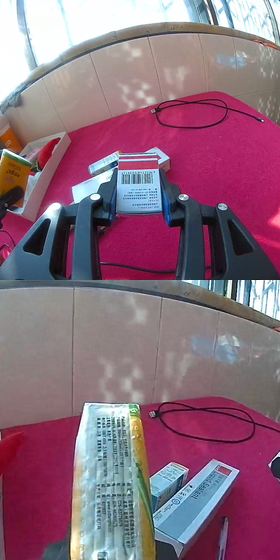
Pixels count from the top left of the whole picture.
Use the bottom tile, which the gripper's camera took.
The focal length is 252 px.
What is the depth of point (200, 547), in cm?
23.7
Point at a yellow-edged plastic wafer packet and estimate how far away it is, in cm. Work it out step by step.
Pixel: (110, 489)
Opposite edges: (72, 493), (150, 495)
Size in pixels = √((150 - 72)² + (495 - 493)²) = 78 px
Real size ≈ 2.9 cm
Depth = focal length · real size / size in pixels = 252 · 2.9 / 78 = 9.4 cm
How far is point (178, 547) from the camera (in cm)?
19.4
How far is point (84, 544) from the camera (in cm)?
8.0
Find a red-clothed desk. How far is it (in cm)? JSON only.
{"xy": [255, 546], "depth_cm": 23.2}
